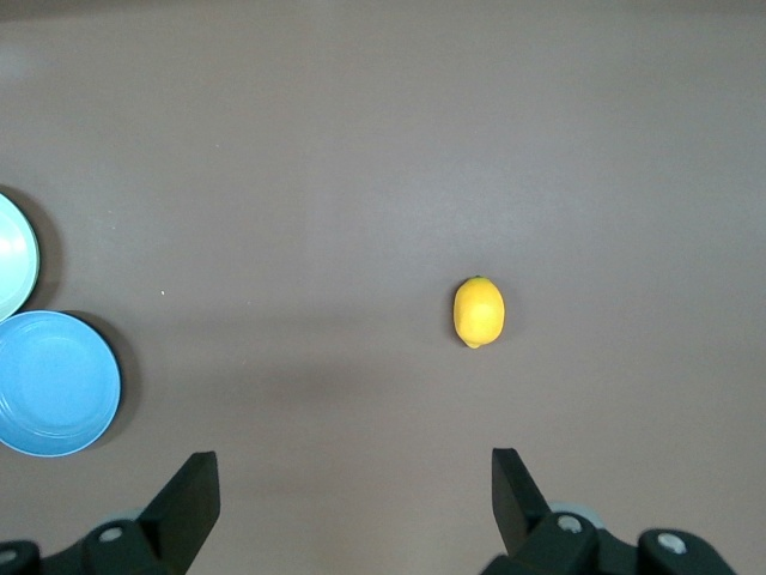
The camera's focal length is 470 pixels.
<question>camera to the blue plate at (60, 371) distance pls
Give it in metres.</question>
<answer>~0.620m</answer>
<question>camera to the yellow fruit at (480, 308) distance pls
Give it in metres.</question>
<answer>~0.574m</answer>
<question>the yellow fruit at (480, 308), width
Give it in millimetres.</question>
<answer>~62mm</answer>
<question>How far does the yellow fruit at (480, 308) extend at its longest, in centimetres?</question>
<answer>~8.8cm</answer>
